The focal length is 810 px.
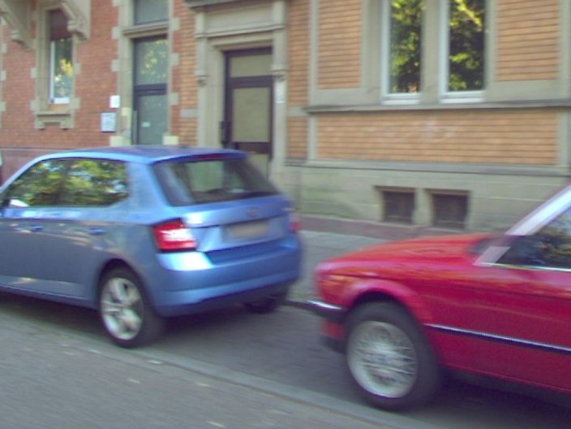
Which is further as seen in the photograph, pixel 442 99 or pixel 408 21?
pixel 408 21

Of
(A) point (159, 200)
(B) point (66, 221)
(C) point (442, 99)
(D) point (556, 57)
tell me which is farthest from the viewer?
(C) point (442, 99)

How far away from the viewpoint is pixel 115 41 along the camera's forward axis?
1518 cm

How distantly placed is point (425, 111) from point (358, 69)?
1279 mm

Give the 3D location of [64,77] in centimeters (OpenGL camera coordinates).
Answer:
(-496, 298, -1798)

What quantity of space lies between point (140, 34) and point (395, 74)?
5.45 meters

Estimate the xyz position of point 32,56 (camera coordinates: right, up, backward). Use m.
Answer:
(-5.45, 3.28, -17.16)

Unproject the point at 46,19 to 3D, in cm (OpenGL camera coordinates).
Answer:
(-511, 404, -1703)

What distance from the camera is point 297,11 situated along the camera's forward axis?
12.0 m

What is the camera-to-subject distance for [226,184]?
247 inches

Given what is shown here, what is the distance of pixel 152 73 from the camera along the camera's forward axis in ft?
49.9

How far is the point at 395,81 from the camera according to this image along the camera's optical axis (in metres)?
11.5

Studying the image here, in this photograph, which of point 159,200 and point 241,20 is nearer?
point 159,200

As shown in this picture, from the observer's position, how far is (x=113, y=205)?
622 centimetres

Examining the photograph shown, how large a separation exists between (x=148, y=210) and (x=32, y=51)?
41.0 ft

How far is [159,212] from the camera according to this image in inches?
229

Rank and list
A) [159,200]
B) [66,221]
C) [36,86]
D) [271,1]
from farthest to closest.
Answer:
1. [36,86]
2. [271,1]
3. [66,221]
4. [159,200]

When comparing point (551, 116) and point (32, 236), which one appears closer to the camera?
point (32, 236)

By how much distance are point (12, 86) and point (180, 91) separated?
570cm

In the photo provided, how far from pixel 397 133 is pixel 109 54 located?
6898mm

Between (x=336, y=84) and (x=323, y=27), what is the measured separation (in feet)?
2.83

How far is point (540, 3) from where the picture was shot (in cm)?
932

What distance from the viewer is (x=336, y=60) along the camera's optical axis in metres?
11.4
